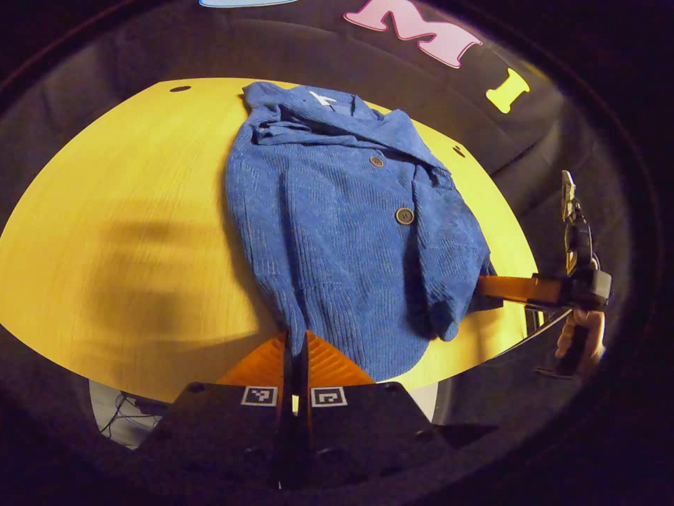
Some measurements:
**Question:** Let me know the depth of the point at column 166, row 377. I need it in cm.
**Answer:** About 9.8 cm

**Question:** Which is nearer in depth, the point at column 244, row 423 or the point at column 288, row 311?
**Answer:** The point at column 244, row 423

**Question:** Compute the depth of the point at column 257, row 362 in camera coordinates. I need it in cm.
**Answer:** About 9.1 cm

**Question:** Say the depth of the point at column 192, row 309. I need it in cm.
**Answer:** About 13.0 cm

